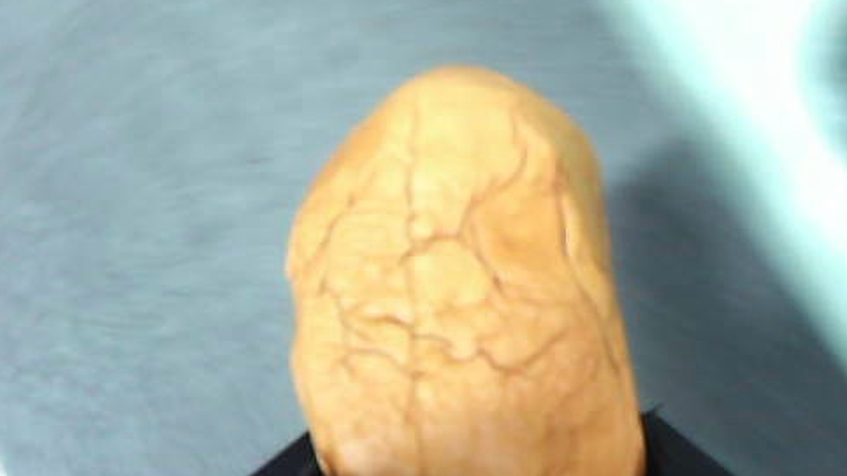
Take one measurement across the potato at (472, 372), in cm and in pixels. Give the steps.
Physical size ≈ 4.4 cm
Edge pixels: (300, 402), (626, 346)
Size in pixels = √((626 − 300)² + (402 − 346)²) = 331 px
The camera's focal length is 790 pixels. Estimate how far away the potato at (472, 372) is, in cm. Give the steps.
Distance from the camera = focal length × physical size ÷ size in pixels = 790 × 4.4 ÷ 331 = 10.5 cm
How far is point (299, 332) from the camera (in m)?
0.11
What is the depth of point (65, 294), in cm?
22.9
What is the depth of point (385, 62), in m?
0.23
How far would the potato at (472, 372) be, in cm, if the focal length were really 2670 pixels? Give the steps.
Distance from the camera = focal length × physical size ÷ size in pixels = 2670 × 4.4 ÷ 331 = 35.5 cm
